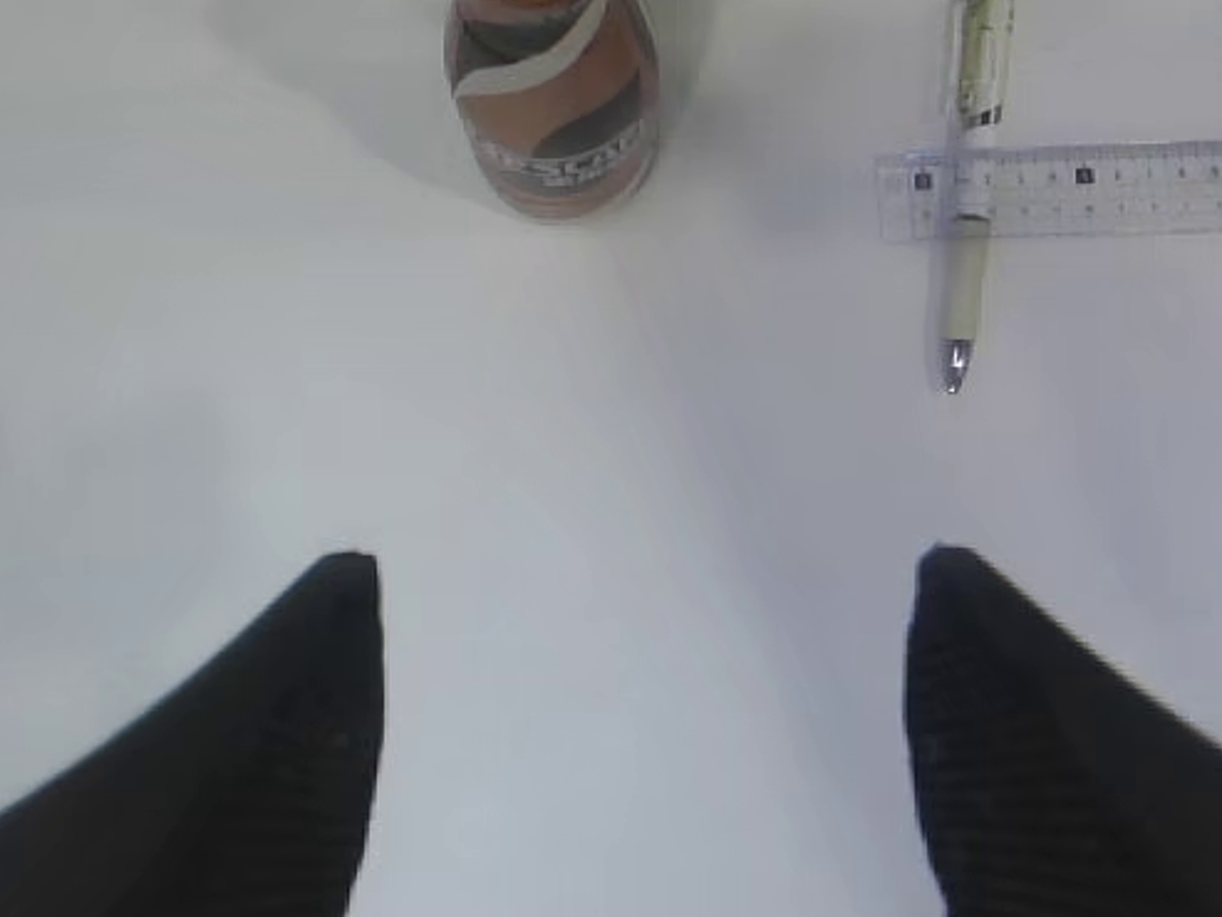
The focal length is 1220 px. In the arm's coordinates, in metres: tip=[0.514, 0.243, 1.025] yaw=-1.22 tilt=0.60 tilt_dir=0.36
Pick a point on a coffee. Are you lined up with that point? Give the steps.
Coffee: pixel (541, 11)
Going straight down, the gripper lands at: (637, 613)
Offset right in the image ~ -0.021 m
Offset up in the image ~ 0.126 m
Image right, in the arm's axes = (cos(yaw), sin(yaw)) = (cos(-1.22), sin(-1.22)) = (0.344, -0.939)
Image up, in the arm's axes = (-sin(yaw), cos(yaw)) = (0.939, 0.344)
Move = offset right * image right + offset up * image up = -0.021 * (0.344, -0.939) + 0.126 * (0.939, 0.344) = (0.111, 0.063) m
Goal = tip + move = (0.514, 0.243) + (0.111, 0.063) = (0.625, 0.306) m
Length of the move = sqrt(0.111**2 + 0.063**2) = 0.128 m
Lined up (within 0.02 m)? 0.128 >= 0.02, so no
